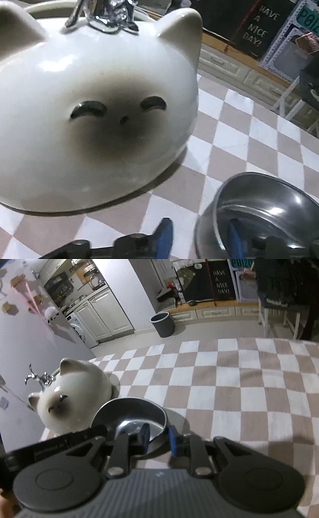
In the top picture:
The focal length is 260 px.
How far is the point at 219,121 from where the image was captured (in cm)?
29.8

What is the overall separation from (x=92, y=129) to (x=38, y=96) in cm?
3.5

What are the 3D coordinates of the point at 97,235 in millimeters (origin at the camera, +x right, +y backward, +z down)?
(-45, -168, 71)

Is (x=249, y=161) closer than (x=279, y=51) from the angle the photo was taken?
Yes

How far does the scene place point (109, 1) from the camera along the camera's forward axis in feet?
0.439

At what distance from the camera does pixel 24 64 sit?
0.121 metres

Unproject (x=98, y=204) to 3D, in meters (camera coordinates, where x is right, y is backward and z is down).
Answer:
(-0.044, -0.179, 0.052)

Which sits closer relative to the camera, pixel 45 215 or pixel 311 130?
pixel 45 215

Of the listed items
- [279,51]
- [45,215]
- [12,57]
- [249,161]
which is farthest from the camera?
[279,51]

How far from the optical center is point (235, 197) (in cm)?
19.4

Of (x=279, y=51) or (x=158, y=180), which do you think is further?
(x=279, y=51)

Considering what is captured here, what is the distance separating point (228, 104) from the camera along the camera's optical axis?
1.074 feet

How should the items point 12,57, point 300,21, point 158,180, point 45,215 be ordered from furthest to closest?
1. point 300,21
2. point 158,180
3. point 45,215
4. point 12,57

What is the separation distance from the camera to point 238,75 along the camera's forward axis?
6.017 ft

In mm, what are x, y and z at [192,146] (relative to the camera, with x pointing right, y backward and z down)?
(32, -256, 17)

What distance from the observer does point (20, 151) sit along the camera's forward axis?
5.14 inches

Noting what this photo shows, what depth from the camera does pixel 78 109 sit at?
5.14 inches

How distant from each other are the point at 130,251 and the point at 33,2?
250.9cm

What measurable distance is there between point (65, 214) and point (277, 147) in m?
0.250

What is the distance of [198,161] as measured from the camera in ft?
0.808

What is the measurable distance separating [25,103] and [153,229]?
124 mm

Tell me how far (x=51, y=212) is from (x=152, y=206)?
3.03 inches
